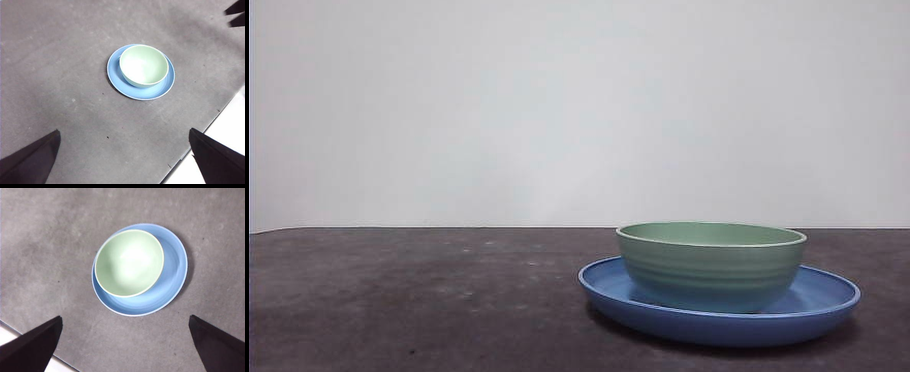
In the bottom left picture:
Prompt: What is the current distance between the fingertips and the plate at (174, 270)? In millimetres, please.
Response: around 249 mm

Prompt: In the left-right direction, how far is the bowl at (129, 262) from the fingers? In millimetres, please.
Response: 8 mm right

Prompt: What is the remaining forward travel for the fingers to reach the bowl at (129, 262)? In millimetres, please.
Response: around 253 mm

